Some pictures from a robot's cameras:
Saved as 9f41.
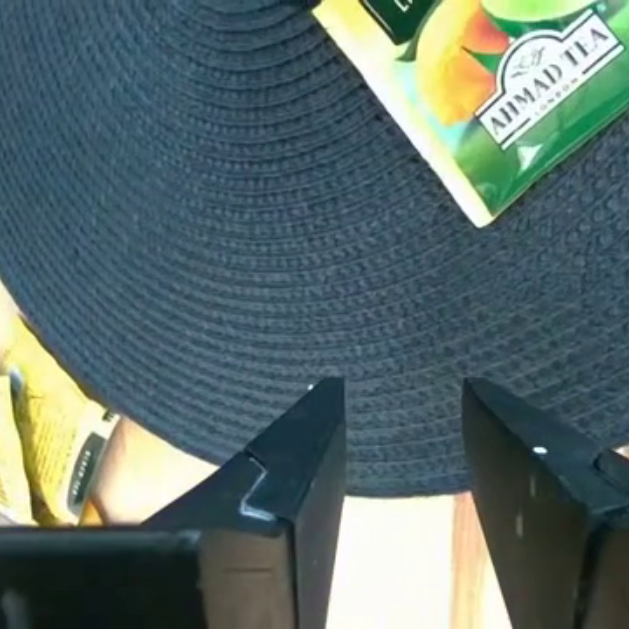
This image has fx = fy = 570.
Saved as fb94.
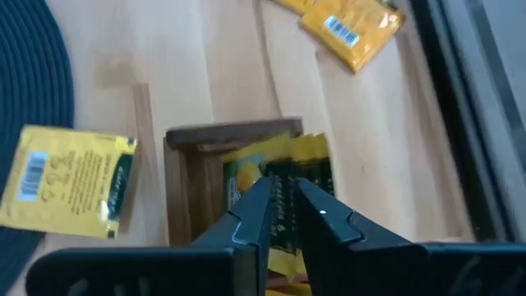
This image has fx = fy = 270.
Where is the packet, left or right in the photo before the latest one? right
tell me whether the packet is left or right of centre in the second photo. left
